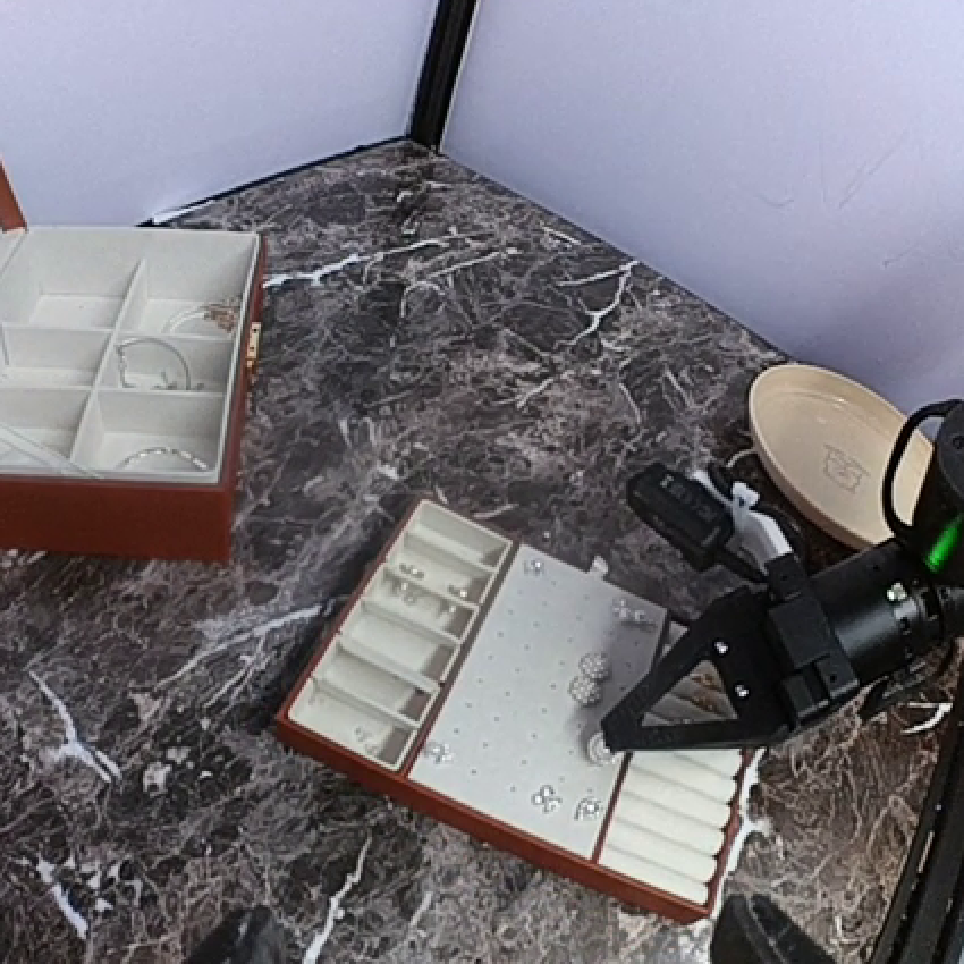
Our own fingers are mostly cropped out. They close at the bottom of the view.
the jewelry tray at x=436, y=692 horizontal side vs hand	Left.
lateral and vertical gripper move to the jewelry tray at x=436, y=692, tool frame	Left 3 centimeters and down 12 centimeters.
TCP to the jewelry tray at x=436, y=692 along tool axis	23 centimeters.
